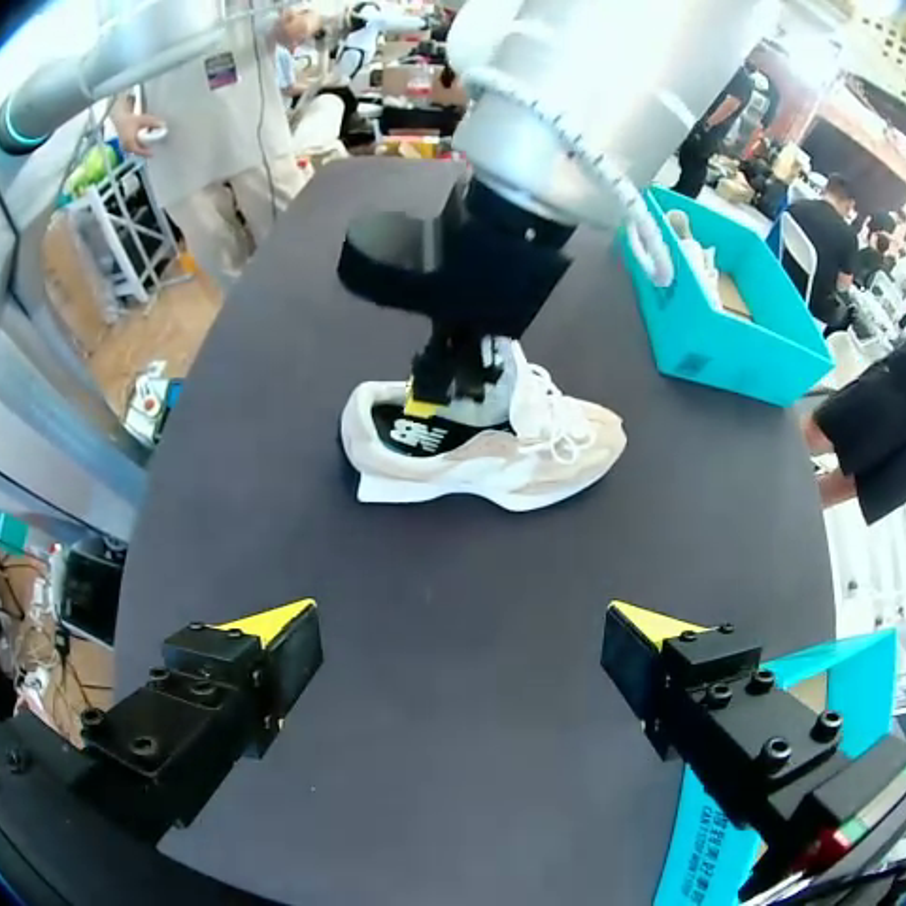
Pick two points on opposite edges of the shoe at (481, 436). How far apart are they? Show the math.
True size ~ 23.6 cm
Endpoints: (361, 475), (589, 402)
Apparent size = sqrt((589 - 361)**2 + (475 - 402)**2) = 239 px
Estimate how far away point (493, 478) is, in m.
0.362
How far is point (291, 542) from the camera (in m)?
0.363
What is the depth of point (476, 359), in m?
0.220
